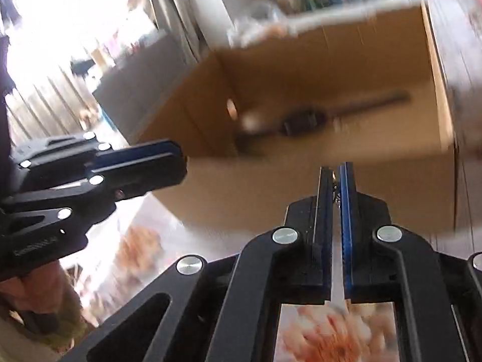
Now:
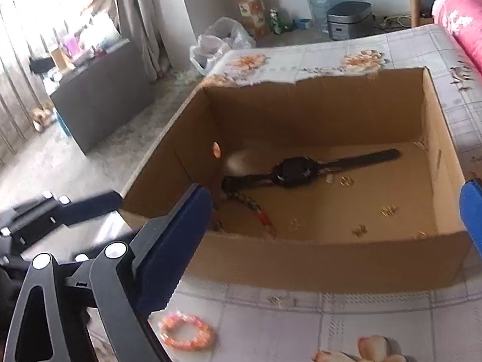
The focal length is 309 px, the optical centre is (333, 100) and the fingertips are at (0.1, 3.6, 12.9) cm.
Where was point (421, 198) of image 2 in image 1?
[429, 136]
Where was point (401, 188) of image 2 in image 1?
[410, 129]
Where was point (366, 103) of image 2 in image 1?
[369, 48]
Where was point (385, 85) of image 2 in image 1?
[385, 26]
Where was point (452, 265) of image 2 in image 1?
[445, 205]
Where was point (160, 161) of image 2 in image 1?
[169, 114]
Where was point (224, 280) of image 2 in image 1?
[224, 228]
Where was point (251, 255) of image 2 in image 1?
[228, 188]
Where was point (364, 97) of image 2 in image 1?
[365, 41]
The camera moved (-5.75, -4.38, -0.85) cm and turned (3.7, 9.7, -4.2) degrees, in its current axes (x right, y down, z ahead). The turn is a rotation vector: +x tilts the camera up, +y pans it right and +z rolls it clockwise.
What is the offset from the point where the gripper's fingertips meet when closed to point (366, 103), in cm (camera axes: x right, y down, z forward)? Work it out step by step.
In image 1: (369, 48)
Lens distortion: small
Corrected for the turn = (369, 48) rotated by (-3.7, -9.7, 4.2) degrees = (319, 69)
Parallax in x = 319 - 366 = -47 px
Pixels from centre = 319 - 333 = -14 px
Depth = (focal length * move right - pixels from centre * move ahead) / parallax = (309 * (-5.75) - (-14) * (-0.85)) / (-47) = (-1776.75 - 11.9) / (-47) = -1788.65 / (-47) = 38.1 cm
Right of the camera = (x - centre x) * depth / focal length = (366 - 333) * 38.1 / 309 = 4.1 cm
Down from the camera = (y - centre y) * depth / focal length = (103 - 100) * 38.1 / 309 = 0.4 cm
From the fingertips = (right, down, depth) - fingertips = (4.1, 0.4, 38.1) - (0.1, 3.6, 12.9) = (4.0, -3.2, 25.2) cm
Would the fingertips close on that exact spot? no
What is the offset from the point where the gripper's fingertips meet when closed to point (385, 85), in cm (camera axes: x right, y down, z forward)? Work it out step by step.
In image 1: (385, 26)
Lens distortion: small
Corrected for the turn = (385, 26) rotated by (-3.7, -9.7, 4.2) degrees = (336, 50)
Parallax in x = 336 - 385 = -49 px
Pixels from centre = 336 - 333 = 3 px
Depth = (focal length * move right - pixels from centre * move ahead) / parallax = (309 * (-5.75) - 3 * (-0.85)) / (-49) = (-1776.75 - (-2.55)) / (-49) = -1774.2 / (-49) = 36.2 cm
Right of the camera = (x - centre x) * depth / focal length = (385 - 333) * 36.2 / 309 = 6.1 cm
Down from the camera = (y - centre y) * depth / focal length = (85 - 100) * 36.2 / 309 = -1.8 cm
From the fingertips = (right, down, depth) - fingertips = (6.1, -1.8, 36.2) - (0.1, 3.6, 12.9) = (6.0, -5.4, 23.3) cm
Would the fingertips close on that exact spot? no
